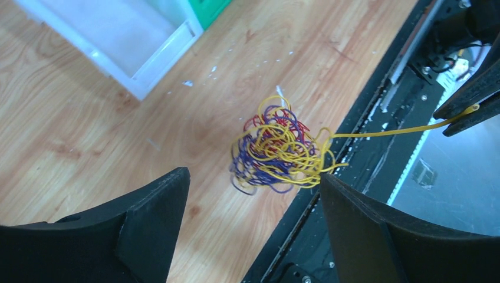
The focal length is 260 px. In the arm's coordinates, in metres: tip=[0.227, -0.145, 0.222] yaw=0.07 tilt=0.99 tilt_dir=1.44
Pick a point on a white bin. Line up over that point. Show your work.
White bin: pixel (134, 35)
Where the gripper would land: (209, 169)
Gap right in the image: about -0.103 m
Gap up in the image: about 0.171 m
Image right, in the arm's axes = (cos(yaw), sin(yaw)) = (cos(0.07), sin(0.07)) = (0.998, 0.070)
Image up, in the arm's axes = (-sin(yaw), cos(yaw)) = (-0.070, 0.998)
Move = gap right * image right + gap up * image up = -0.103 * (0.998, 0.070) + 0.171 * (-0.070, 0.998) = (-0.115, 0.163) m
Goal = tip + move = (0.227, -0.145) + (-0.115, 0.163) = (0.112, 0.018) m
Length of the move = sqrt((-0.115)^2 + 0.163^2) = 0.199 m
Already lined up (within 0.02 m)? 0.199 >= 0.02, so no
